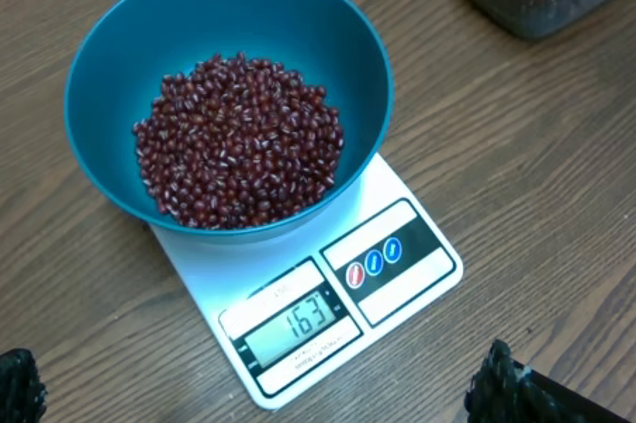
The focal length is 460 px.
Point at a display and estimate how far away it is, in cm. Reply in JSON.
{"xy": [308, 316], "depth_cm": 27.0}
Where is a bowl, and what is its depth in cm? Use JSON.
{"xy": [258, 10], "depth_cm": 28.3}
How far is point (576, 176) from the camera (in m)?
0.319
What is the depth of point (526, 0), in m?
0.324
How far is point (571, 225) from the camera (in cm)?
30.6
